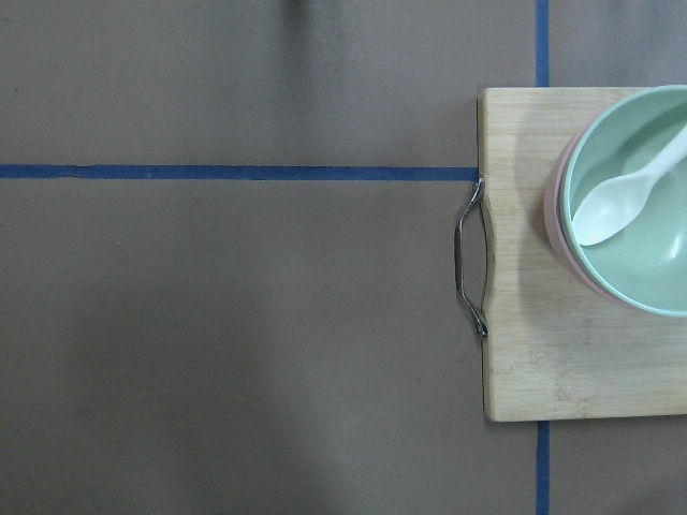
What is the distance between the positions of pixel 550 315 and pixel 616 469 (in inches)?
5.18

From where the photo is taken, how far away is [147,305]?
35.4 cm

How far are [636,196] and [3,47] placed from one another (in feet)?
1.452

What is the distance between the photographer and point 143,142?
35.5cm

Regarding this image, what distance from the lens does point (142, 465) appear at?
0.353 m

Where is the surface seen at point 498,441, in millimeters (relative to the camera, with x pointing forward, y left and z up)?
(367, -114, -137)

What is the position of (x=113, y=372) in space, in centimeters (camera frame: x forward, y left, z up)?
(35.2, 16.4, -8.3)

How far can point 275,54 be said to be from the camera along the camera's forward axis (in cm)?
36.0

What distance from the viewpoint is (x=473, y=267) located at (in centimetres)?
36.7

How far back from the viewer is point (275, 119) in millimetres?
360

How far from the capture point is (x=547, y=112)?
0.357 m

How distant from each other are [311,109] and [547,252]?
0.199 metres

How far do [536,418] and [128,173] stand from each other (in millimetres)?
340

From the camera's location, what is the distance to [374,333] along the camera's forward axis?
0.363m

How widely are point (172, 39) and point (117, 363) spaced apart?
0.235 m

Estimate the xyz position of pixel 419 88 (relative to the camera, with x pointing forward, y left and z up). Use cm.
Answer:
(36.6, -5.5, 12.4)

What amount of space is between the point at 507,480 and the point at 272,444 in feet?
0.576

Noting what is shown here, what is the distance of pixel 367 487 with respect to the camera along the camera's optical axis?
36.1 cm
